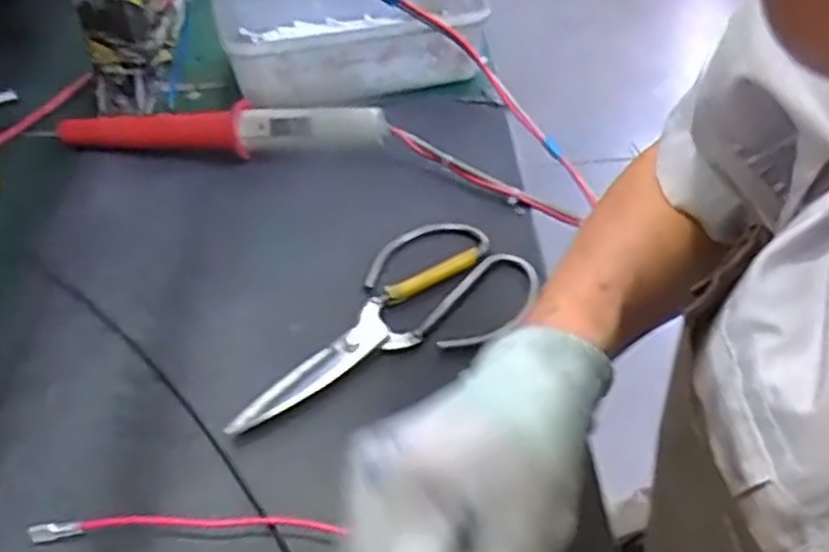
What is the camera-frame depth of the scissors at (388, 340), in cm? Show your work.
Edge pixels: (236, 415), (528, 303)
True size across the view ≈ 19.0 cm
Size in pixels = √((528 − 236)² + (415 − 303)²) = 313 px
Focal length ≈ 770 px
Distance from the camera = focal length × true size ÷ size in pixels = 770 × 19.0 ÷ 313 = 46.7 cm
